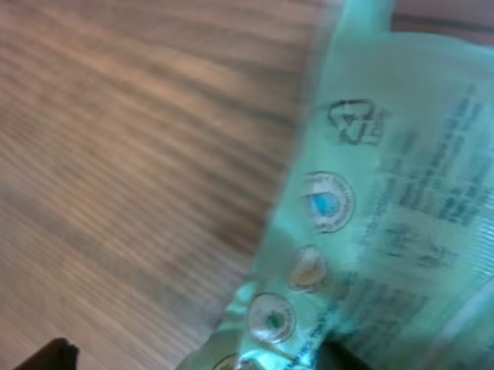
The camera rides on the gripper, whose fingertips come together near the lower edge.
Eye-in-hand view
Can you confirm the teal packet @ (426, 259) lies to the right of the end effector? yes
